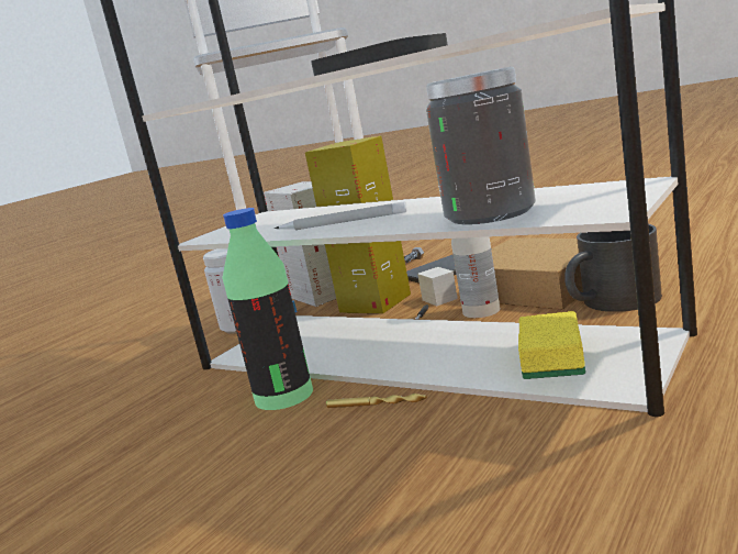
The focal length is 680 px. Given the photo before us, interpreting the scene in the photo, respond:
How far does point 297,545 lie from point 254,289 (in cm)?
25.5

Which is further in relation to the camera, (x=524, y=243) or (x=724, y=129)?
(x=724, y=129)

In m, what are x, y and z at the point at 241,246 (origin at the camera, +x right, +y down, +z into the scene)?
(-0.122, -0.029, 0.644)

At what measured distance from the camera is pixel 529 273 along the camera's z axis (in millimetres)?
800

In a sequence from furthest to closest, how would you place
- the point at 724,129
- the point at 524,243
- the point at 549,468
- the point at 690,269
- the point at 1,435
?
the point at 724,129 → the point at 524,243 → the point at 1,435 → the point at 690,269 → the point at 549,468

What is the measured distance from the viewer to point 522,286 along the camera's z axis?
0.81 m

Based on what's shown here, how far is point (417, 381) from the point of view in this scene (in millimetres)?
659

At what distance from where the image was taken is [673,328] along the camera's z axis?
2.184ft

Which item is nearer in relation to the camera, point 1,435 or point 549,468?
point 549,468

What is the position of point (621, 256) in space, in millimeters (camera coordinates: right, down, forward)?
(268, -22, 728)

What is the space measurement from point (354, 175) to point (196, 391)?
321 mm

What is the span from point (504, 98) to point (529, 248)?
361 millimetres

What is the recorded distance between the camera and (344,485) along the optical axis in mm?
522

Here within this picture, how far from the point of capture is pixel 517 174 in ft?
1.89

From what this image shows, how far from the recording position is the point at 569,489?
46.4 centimetres

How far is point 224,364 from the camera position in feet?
2.66

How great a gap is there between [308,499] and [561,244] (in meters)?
0.51

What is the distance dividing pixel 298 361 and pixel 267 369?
3.2cm

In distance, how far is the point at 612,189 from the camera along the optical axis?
2.026 ft

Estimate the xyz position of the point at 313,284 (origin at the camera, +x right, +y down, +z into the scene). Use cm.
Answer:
(-8.0, 1.0, 97.6)

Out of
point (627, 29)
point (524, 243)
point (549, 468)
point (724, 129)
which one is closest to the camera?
point (627, 29)

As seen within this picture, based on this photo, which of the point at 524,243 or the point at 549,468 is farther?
the point at 524,243

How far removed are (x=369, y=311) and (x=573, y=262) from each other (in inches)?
11.18
